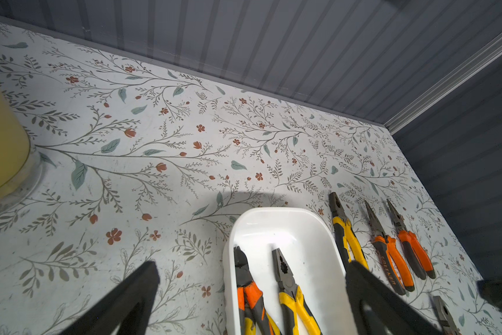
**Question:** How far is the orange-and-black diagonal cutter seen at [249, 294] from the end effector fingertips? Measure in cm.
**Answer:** 17 cm

